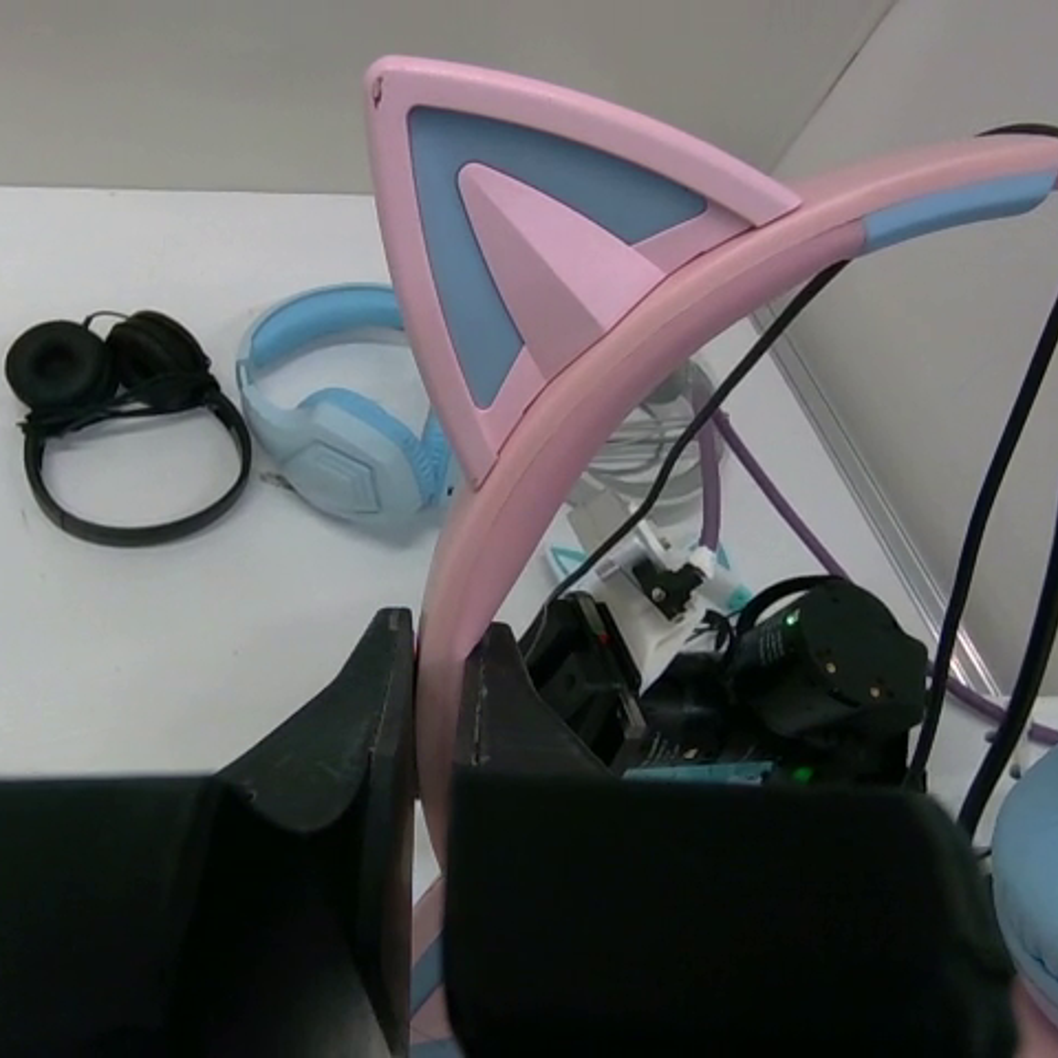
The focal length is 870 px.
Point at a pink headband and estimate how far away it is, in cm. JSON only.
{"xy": [660, 331], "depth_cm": 10.5}
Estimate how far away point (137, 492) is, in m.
0.61
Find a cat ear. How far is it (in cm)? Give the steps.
Location: (527, 245)
Opposite edges: (393, 60), (618, 320)
Span in the image = √((618 - 393)² + (320 - 60)²) = 344 px
Physical span ≈ 3.9 cm
Distance from the camera = focal length · physical span / span in the image = 870 · 3.9 / 344 = 9.9 cm
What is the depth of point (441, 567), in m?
0.12
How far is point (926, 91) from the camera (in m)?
0.83
